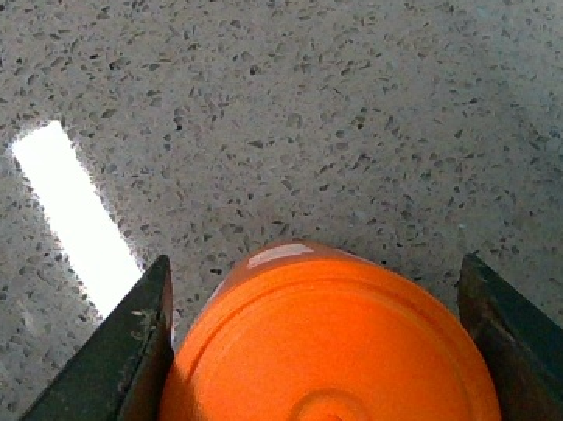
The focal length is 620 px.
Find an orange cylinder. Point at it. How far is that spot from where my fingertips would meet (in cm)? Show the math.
Where the fingertips would meet: at (298, 277), depth ≈ 10.0 cm
Orange cylinder: at (332, 395), depth ≈ 7.7 cm
Ahead = object depth - fingertip depth = 7.7 - 10.0 = -2.3 cm
Right of the fingertips ≈ 0.2 cm
Down from the fingertips ≈ 1.0 cm
Distance = √(ahead² + right² + down²) = √((-2.3)² + 0.2² + 1.0²) = 2.5 cm
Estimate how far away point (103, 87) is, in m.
0.17
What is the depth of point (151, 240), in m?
0.17
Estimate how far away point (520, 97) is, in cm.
16.7
